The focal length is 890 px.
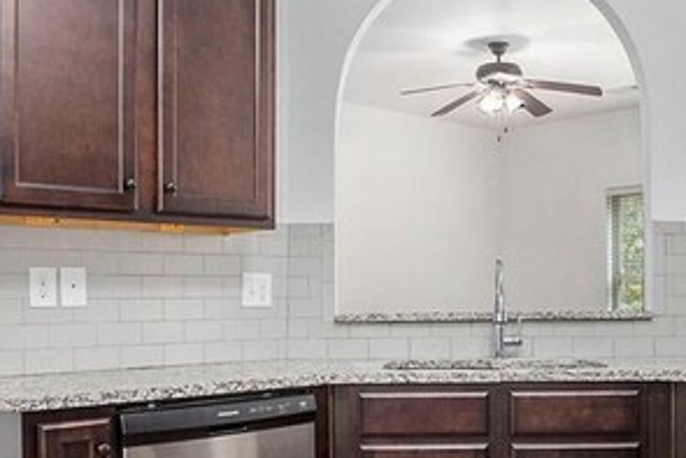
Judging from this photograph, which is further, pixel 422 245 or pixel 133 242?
pixel 422 245

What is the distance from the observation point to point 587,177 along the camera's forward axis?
310 inches

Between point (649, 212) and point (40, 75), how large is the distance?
2.04 m

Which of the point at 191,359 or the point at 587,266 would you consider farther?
the point at 587,266

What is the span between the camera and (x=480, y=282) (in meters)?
8.31

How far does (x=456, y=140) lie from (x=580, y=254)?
61.4 inches

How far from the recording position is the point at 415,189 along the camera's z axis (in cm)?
796

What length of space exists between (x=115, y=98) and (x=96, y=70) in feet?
0.29

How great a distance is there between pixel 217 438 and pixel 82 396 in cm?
38

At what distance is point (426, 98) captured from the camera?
7.54 metres

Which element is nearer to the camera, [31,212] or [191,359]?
[31,212]

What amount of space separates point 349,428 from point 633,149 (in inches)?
219

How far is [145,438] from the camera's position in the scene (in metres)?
2.32

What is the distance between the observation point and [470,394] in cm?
269

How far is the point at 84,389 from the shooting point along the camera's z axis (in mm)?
2322

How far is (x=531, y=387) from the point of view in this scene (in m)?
2.68

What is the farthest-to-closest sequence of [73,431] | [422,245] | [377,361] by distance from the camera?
[422,245], [377,361], [73,431]

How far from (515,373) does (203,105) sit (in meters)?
1.26

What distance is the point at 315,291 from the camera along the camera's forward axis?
3247 mm

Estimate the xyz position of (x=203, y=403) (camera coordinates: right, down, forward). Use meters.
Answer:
(-0.37, 0.47, 2.43)

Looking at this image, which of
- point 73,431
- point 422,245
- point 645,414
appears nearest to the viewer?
point 73,431

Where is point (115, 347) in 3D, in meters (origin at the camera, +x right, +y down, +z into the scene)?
(-0.72, 0.38, 2.93)

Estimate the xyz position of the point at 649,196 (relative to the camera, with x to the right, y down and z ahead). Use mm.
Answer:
(1119, -120, 3166)
